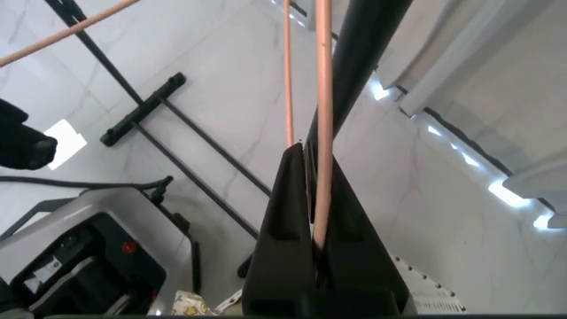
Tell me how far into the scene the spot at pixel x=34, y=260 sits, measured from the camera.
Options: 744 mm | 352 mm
744 mm
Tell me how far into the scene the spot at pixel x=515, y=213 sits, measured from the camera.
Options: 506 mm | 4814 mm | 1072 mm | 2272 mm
1072 mm
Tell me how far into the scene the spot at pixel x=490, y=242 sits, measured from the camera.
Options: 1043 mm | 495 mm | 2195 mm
1043 mm
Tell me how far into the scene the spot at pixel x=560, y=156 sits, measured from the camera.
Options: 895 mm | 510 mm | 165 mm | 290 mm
895 mm
